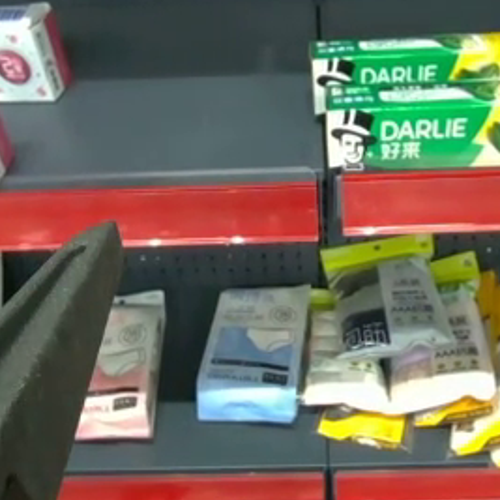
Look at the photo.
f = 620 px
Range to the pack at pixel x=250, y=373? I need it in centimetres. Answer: about 74.9 cm
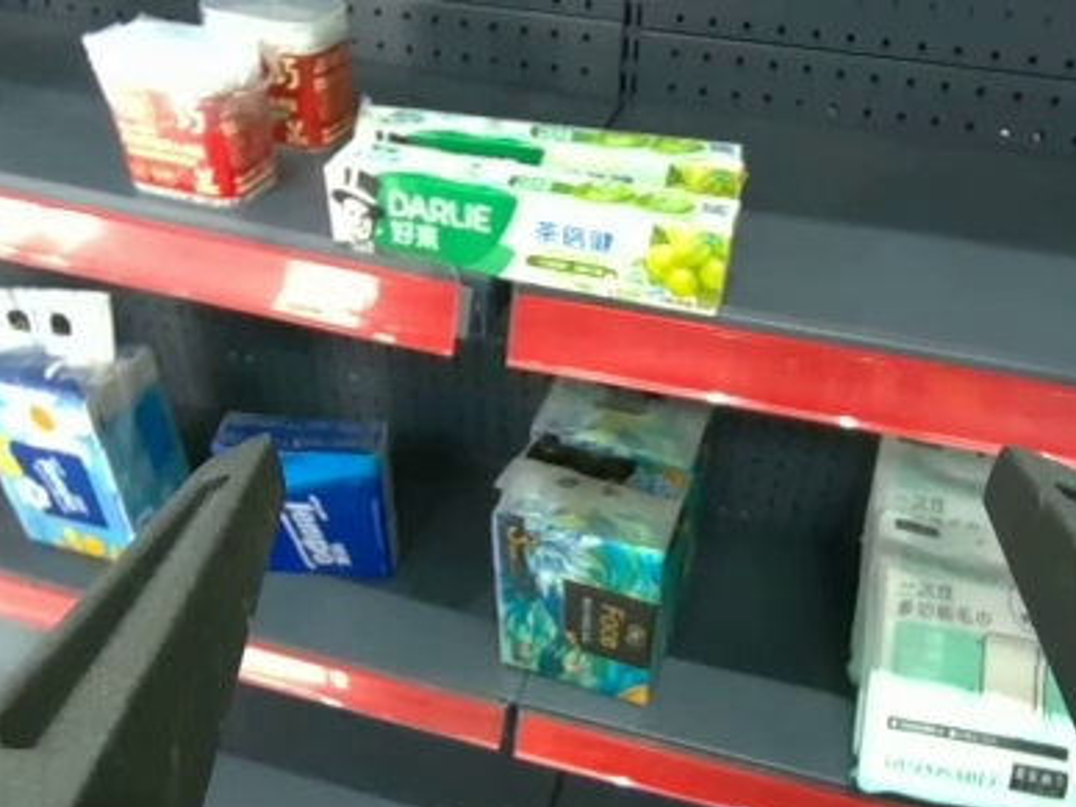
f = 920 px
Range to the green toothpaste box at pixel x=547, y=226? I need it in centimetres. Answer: about 47.7 cm
